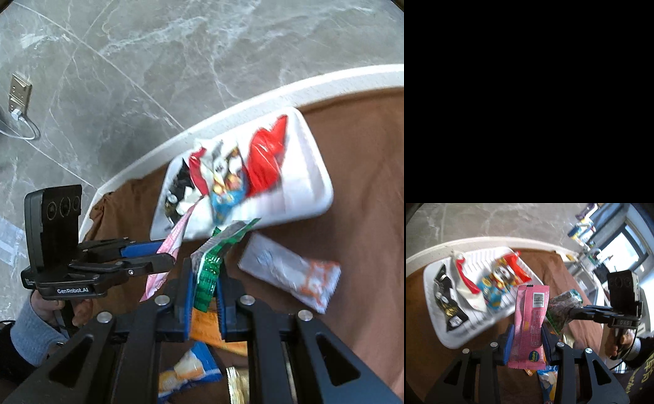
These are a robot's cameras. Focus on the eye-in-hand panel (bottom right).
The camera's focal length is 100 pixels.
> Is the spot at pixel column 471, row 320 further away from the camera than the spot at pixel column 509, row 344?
Yes
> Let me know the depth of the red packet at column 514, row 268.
Close to 0.236 meters.
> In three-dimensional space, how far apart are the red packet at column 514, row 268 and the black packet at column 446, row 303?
Approximately 0.184 meters.
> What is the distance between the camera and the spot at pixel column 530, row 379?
0.181 meters, roughly.
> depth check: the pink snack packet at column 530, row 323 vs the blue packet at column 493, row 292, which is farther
It's the blue packet.
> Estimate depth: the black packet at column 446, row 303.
It's roughly 0.146 meters from the lens.
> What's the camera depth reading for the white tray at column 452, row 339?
Roughly 0.130 meters from the viewpoint.
